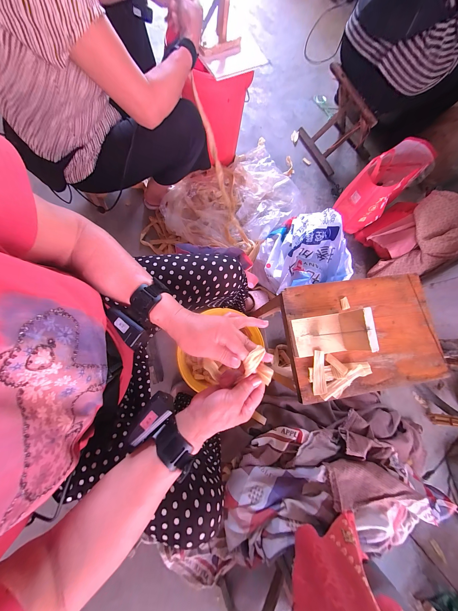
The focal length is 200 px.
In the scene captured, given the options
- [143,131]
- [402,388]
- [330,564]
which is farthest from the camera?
[402,388]

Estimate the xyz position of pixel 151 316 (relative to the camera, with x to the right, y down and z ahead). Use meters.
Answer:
(-0.112, 0.016, 0.286)

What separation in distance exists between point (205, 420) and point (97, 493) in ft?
0.51

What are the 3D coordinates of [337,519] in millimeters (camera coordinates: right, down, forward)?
(266, 522, 480)

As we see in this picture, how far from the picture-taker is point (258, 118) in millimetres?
1021

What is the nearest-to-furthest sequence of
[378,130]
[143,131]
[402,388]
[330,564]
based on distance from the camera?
[330,564]
[143,131]
[402,388]
[378,130]

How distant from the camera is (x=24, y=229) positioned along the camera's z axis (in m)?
0.20

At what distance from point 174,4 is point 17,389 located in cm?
86.5

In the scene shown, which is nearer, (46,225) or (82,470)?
(46,225)

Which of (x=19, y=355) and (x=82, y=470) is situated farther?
(x=82, y=470)

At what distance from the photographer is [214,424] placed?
26.3 cm

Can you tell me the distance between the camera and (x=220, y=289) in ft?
1.27

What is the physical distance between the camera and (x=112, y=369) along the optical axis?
0.29 metres

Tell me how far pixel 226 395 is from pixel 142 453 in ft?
0.44

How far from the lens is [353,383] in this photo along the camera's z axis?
402 mm

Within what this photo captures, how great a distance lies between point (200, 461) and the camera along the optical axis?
1.196 ft

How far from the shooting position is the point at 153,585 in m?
0.60

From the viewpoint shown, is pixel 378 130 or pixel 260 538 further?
pixel 378 130

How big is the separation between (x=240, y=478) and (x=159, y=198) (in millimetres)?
1056

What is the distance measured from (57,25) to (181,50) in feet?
0.85

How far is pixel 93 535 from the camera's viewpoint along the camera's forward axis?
21.1 cm

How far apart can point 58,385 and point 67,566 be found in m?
0.18

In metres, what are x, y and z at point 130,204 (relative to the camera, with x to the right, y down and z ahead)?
(-0.427, -0.438, 0.856)
